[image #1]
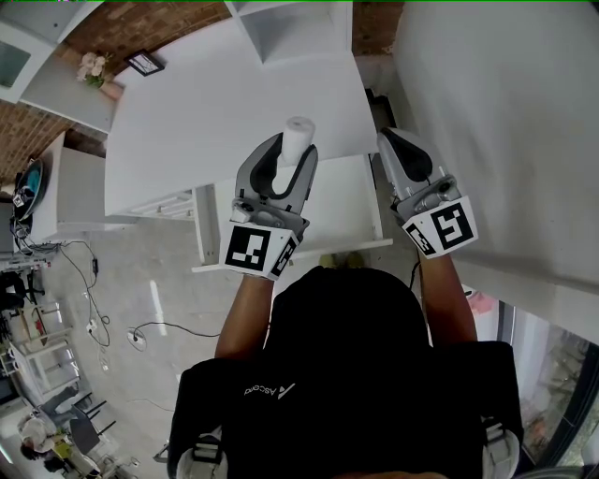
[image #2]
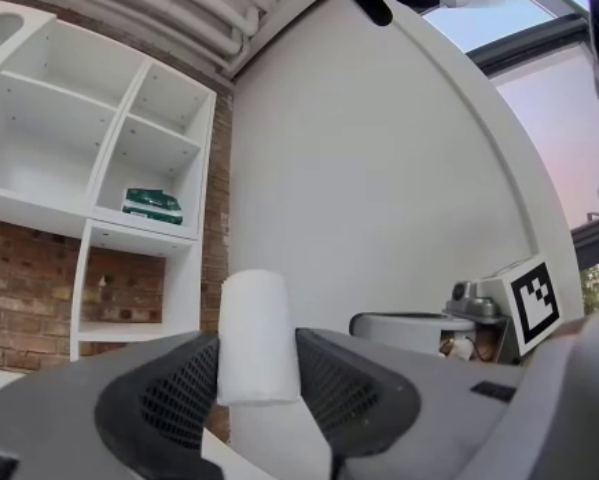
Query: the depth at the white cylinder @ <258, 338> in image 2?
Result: I'd say 101 millimeters.
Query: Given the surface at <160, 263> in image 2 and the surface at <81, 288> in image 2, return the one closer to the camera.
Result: Closer: the surface at <81, 288> in image 2
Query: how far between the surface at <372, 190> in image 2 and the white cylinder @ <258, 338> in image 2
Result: Roughly 625 millimeters in a straight line.
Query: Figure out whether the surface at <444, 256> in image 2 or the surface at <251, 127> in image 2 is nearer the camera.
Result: The surface at <444, 256> in image 2 is the nearer one.
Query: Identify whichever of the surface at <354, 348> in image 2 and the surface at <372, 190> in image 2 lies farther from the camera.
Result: The surface at <372, 190> in image 2.
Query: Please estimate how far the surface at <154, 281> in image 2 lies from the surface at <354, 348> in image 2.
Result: Roughly 839 millimeters in a straight line.
